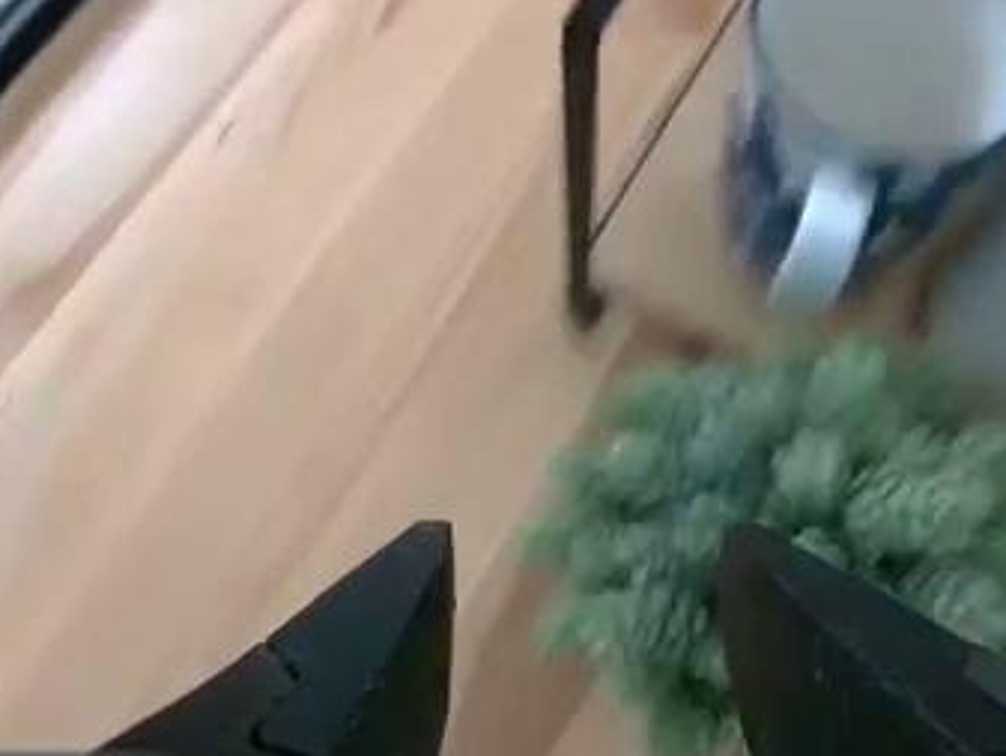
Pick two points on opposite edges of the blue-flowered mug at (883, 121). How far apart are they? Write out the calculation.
True size ≈ 7.9 cm
Edge pixels: (750, 2), (957, 188)
Size in the image = √((957 - 750)² + (188 - 2)²) = 278 px
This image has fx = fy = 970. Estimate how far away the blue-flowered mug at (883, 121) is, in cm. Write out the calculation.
Depth = focal length · true size / size in the image = 970 · 7.9 / 278 = 27.6 cm
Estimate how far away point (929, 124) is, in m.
0.27
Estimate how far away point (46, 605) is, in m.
0.38
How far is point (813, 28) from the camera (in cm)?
28.1
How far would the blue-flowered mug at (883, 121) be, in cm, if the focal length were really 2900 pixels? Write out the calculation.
Depth = focal length · true size / size in the image = 2900 · 7.9 / 278 = 82.4 cm
